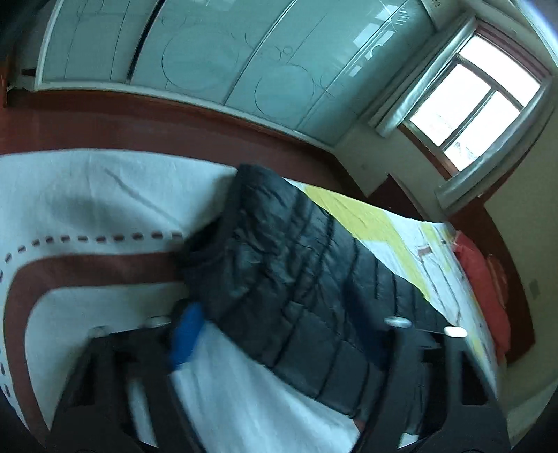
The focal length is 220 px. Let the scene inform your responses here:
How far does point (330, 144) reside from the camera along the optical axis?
222.2 cm

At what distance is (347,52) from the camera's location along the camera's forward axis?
1296 millimetres

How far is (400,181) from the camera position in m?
1.60

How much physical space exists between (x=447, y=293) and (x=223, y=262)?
582 mm

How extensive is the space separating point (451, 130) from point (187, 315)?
7.679ft

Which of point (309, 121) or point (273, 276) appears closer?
point (273, 276)

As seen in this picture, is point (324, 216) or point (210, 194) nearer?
point (210, 194)

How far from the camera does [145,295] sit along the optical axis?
9.0 cm

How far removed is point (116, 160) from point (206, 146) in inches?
50.21

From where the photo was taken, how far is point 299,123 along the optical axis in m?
1.85

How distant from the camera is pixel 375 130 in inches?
70.63

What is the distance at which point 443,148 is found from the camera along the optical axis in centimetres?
148.5

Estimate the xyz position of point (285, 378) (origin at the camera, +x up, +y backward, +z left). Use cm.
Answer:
(-8.9, -10.2, -0.3)

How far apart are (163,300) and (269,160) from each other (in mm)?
1569

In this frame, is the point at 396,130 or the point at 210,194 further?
the point at 396,130

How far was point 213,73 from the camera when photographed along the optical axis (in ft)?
3.82

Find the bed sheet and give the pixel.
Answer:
[87,209]

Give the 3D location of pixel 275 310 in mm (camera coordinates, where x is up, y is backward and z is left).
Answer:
(-48, -116, 3)
